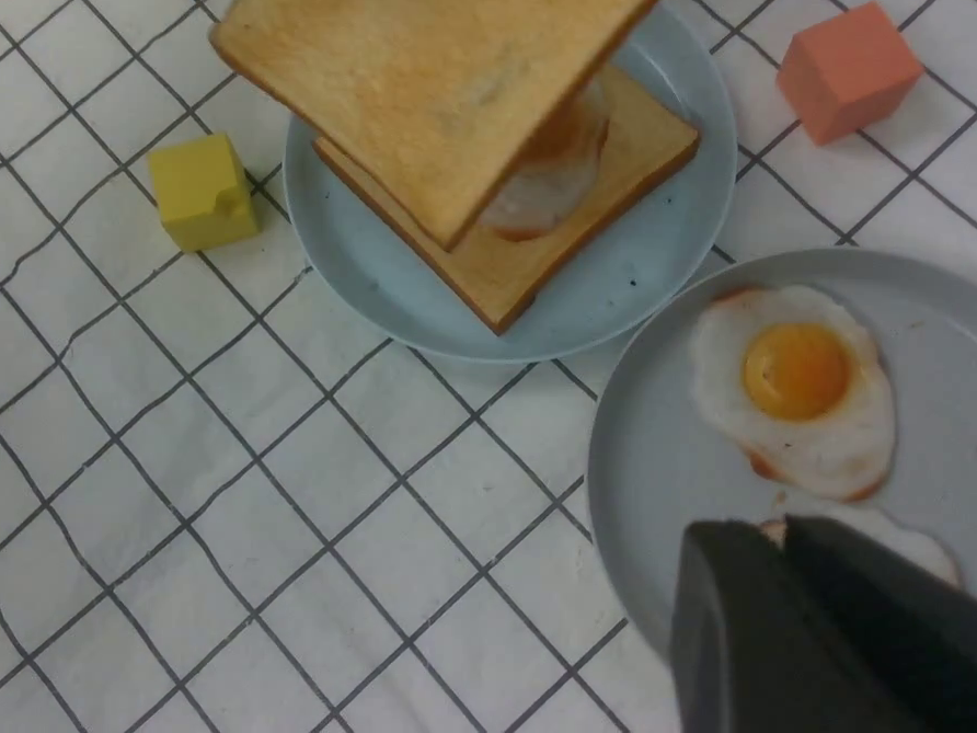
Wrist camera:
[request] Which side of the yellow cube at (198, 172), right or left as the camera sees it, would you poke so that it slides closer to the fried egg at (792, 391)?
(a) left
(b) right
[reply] a
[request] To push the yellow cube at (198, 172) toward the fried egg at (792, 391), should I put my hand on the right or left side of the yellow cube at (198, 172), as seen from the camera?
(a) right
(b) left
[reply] b
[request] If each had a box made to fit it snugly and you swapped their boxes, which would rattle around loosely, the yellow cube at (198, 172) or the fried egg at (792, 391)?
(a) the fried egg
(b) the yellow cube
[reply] b
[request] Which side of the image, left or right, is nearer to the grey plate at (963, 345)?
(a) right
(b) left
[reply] a
